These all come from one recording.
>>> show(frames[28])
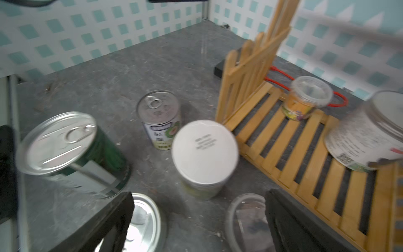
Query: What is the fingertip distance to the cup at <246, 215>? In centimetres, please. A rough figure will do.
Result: 12cm.
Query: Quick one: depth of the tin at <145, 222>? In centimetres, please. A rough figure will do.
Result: About 17cm from the camera.
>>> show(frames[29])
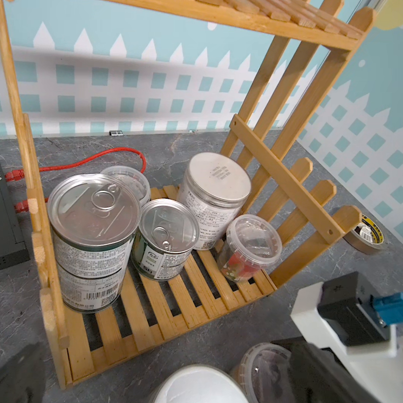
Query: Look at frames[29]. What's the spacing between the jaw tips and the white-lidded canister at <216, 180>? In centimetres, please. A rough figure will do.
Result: 24cm from the fingertips.
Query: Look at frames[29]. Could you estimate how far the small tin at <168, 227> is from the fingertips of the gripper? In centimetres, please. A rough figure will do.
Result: Looks like 20cm.
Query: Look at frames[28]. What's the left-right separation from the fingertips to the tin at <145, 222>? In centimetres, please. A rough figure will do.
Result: For the tin at <145, 222>: 6cm left.
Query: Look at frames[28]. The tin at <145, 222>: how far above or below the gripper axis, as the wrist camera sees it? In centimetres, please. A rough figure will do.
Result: Jog 9cm down.
